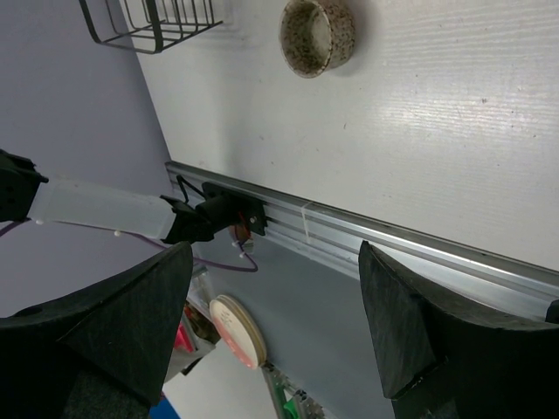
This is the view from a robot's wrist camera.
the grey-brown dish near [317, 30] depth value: 35.1 centimeters
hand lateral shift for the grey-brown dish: 3.5 centimeters right
